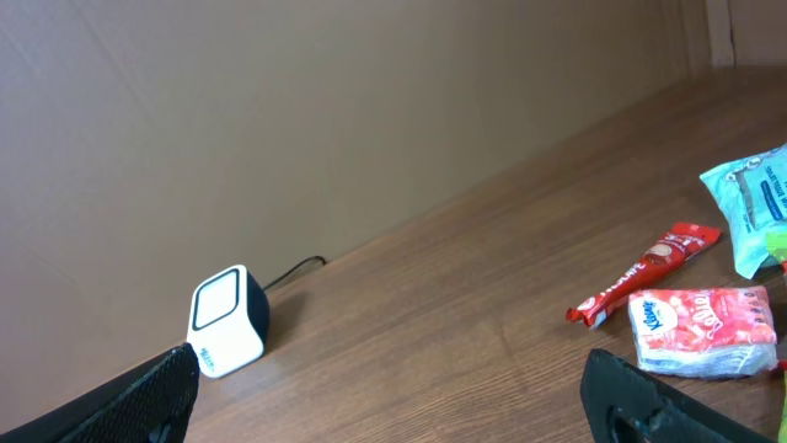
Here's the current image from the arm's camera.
Relative to my gripper, is the tissue packet near <703, 327> on the left or the right? -> The tissue packet near <703, 327>? right.
How far is the red wrapper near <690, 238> from the end effector fingertips? -> Around 34.7 centimeters, I'd say.
Question for the scene: gripper goes 58 centimeters ahead in its facing direction — is the light blue packet near <744, 182> still beyond it? Answer yes or no. -> no
Left or right: where is the light blue packet near <744, 182> relative to the jaws? -> Right, as far as I can tell.
What forward distance along the tool axis separates the fingertips from the tissue packet near <703, 327>? -> 12.0 centimeters forward.
